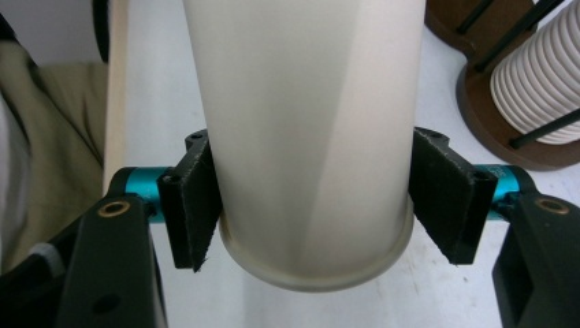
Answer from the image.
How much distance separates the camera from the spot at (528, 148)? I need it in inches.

8.2

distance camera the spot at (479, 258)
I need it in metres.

0.186

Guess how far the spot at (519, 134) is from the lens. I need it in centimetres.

21.1

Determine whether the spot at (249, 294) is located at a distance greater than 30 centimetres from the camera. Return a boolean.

false

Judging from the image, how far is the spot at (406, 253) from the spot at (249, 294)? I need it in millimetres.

98

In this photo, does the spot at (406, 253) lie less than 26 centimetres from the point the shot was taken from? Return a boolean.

true

